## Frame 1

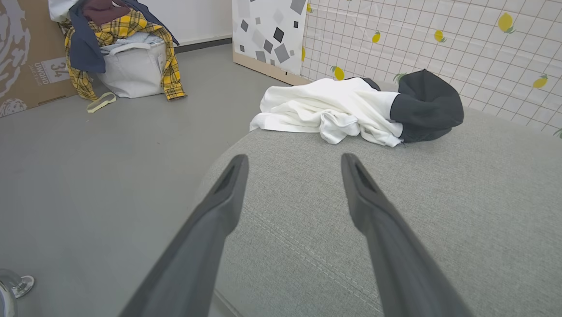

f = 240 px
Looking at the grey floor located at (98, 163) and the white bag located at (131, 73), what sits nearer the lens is the grey floor.
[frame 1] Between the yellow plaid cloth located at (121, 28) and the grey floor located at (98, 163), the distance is 58.4 cm.
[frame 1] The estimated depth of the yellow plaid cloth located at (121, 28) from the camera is 95.4 cm.
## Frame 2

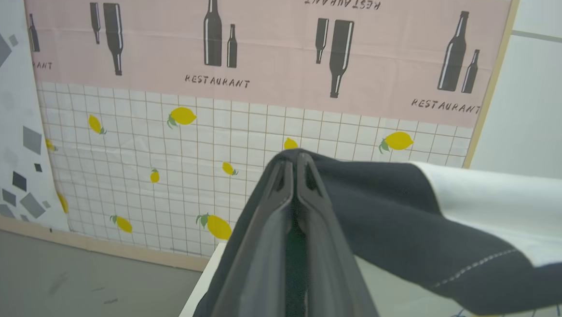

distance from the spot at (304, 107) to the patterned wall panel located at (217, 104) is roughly 23.1 cm
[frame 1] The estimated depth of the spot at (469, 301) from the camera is 20.4 cm.
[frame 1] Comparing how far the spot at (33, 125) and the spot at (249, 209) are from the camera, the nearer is the spot at (249, 209).
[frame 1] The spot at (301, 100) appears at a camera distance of 37.0 cm.
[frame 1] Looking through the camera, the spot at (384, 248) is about 6.5 cm away.
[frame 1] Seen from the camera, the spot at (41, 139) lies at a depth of 91.3 cm.
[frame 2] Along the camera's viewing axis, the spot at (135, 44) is 58.9 cm out.
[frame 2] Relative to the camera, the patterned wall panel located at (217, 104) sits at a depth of 62.2 cm.
